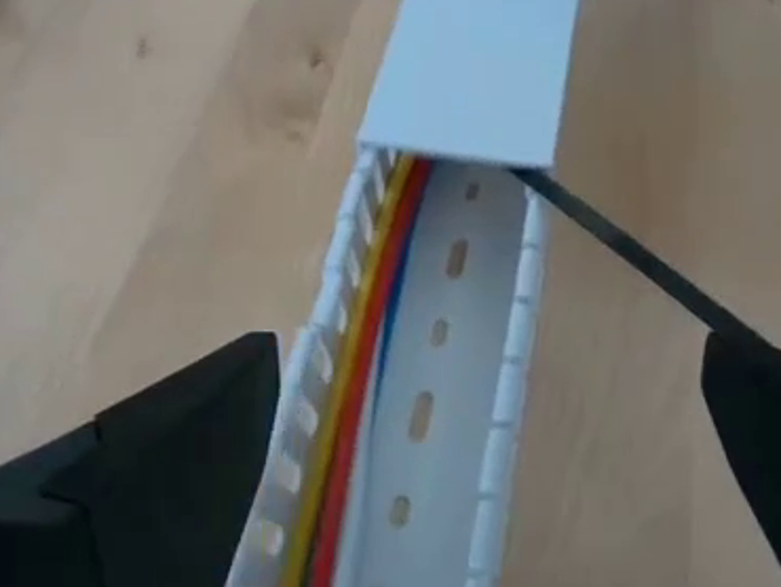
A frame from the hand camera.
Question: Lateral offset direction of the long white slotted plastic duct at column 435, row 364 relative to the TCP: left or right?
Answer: left

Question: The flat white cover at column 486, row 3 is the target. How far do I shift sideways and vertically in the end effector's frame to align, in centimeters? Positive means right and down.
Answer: (0.2, -5.3)

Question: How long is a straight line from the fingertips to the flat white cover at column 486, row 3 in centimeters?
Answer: 11.6

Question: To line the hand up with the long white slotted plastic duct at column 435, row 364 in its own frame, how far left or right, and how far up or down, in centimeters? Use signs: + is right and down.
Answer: (-1.1, 4.1)

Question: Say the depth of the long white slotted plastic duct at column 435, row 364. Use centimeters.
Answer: 19.0

